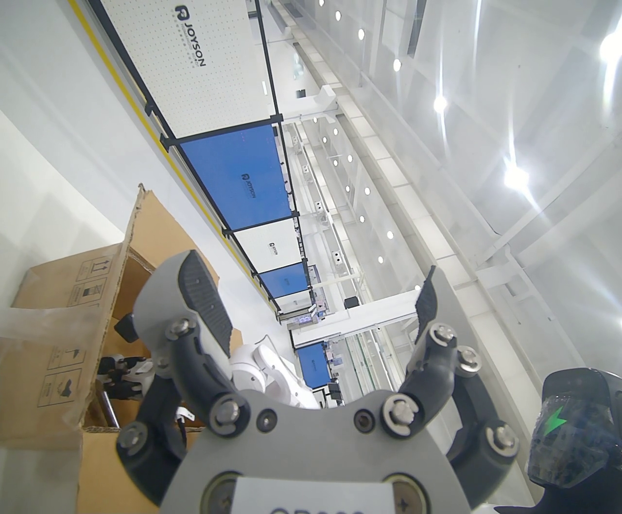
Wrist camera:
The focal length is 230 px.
Question: Report the depth value at the spot at pixel [481, 202]. A rough figure will do.
Answer: 458 centimetres

Question: What depth does the camera see the spot at pixel [69, 226] at? A rough figure will do.
Answer: 40 centimetres

Question: which one closer to camera, the spot at pixel [497, 245] or the spot at pixel [249, 95]?
Answer: The spot at pixel [249, 95]

